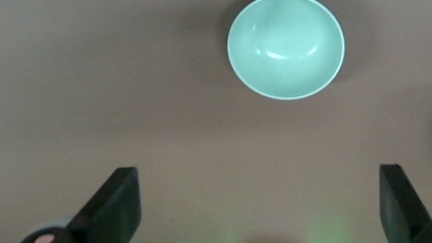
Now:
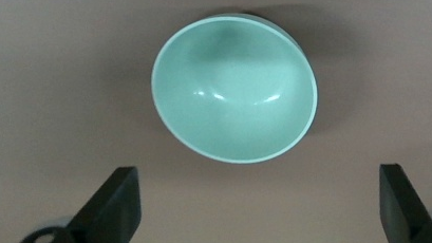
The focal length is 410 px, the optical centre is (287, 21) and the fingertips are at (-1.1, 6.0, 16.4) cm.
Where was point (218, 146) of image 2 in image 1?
[273, 89]
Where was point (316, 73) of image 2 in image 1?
[343, 30]
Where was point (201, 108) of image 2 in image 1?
[259, 64]
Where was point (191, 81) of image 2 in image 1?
[252, 44]
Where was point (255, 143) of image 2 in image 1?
[299, 85]
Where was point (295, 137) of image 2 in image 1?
[328, 79]
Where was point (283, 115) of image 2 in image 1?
[319, 63]
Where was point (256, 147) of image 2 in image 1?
[301, 87]
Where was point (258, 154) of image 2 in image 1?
[303, 92]
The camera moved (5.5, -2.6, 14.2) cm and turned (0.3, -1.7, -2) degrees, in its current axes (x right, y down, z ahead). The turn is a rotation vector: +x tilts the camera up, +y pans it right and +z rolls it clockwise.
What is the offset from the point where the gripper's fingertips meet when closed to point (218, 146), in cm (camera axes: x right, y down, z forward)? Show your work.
Match in image 1: (273, 89)
Lens distortion: small
With the camera's turn undone = (273, 89) rotated by (-0.3, 1.7, 2) degrees = (283, 91)
Parallax in x = 283 − 218 = 65 px
Pixels from centre = 283 − 287 = -4 px
Depth = (focal length × move right − pixels from centre × move ahead) / parallax = (410 × 5.5 − (-4) × 14.2) / 65 = (2255 − (-56.8)) / 65 = 2311.8 / 65 = 35.6 cm
Right of the camera = (x − centre x) × depth / focal length = (218 − 287) × 35.6 / 410 = -6.0 cm
Down from the camera = (y − centre y) × depth / focal length = (146 − 21) × 35.6 / 410 = 10.9 cm
From the fingertips = (right, down, depth) − fingertips = (-6.0, 10.9, 35.6) − (-1.1, 6.0, 16.4) = (-4.9, 4.9, 19.2) cm
Between the fingers? no
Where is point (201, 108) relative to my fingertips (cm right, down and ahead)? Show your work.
Match in image 1: (259, 64)
Lens distortion: small
With the camera's turn undone = (259, 64) rotated by (-0.3, 1.7, 2) degrees = (270, 65)
Parallax in x = 270 − 201 = 69 px
Pixels from centre = 270 − 287 = -17 px
Depth = (focal length × move right − pixels from centre × move ahead) / parallax = (410 × 5.5 − (-17) × 14.2) / 69 = (2255 − (-241.4)) / 69 = 2496.4 / 69 = 36.2 cm
Right of the camera = (x − centre x) × depth / focal length = (201 − 287) × 36.2 / 410 = -7.6 cm
Down from the camera = (y − centre y) × depth / focal length = (108 − 21) × 36.2 / 410 = 7.7 cm
From the fingertips = (right, down, depth) − fingertips = (-7.6, 7.7, 36.2) − (-1.1, 6.0, 16.4) = (-6.5, 1.7, 19.8) cm
Between the fingers? no
